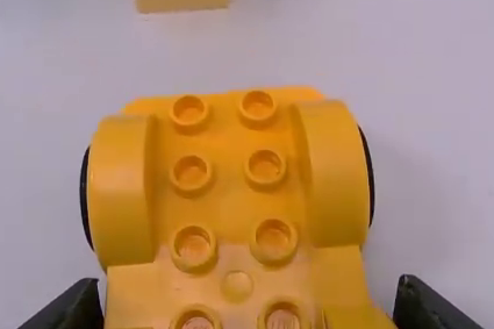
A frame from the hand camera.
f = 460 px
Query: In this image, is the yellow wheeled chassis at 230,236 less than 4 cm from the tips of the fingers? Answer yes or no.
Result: Yes
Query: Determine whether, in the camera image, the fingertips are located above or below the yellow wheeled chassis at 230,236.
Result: Below
